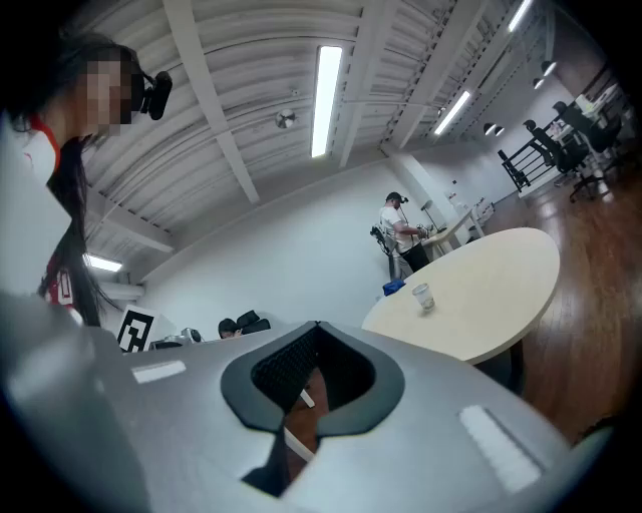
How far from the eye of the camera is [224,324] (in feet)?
4.013

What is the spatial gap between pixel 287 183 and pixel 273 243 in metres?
1.012

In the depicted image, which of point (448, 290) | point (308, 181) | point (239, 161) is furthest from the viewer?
point (308, 181)

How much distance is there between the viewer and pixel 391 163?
273.4 centimetres

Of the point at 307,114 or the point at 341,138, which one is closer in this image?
the point at 307,114

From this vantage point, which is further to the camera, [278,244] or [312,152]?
[278,244]

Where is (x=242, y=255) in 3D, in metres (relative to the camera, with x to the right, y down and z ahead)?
(-1.169, 0.062, 2.031)

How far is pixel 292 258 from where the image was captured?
2.111 meters

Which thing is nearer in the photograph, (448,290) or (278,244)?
(448,290)

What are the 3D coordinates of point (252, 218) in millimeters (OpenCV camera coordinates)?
(-1089, -505, 2172)

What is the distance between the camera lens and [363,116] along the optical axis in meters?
1.871

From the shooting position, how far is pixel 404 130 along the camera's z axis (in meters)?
2.213

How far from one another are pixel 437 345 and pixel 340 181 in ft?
8.649

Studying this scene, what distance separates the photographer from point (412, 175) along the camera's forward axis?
8.075 ft

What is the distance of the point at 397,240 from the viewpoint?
5.366ft

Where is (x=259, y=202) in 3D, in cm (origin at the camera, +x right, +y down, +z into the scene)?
(-98.1, -75.3, 216.3)

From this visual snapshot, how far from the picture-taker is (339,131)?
1.867 m

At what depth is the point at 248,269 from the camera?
2.004m

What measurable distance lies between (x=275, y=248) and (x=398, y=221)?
164.9 cm

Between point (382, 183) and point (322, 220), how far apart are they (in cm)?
141.7

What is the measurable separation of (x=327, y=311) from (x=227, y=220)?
6.524 ft

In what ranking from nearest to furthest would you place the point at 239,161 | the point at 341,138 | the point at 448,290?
1. the point at 448,290
2. the point at 239,161
3. the point at 341,138

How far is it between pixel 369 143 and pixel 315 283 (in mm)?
2858
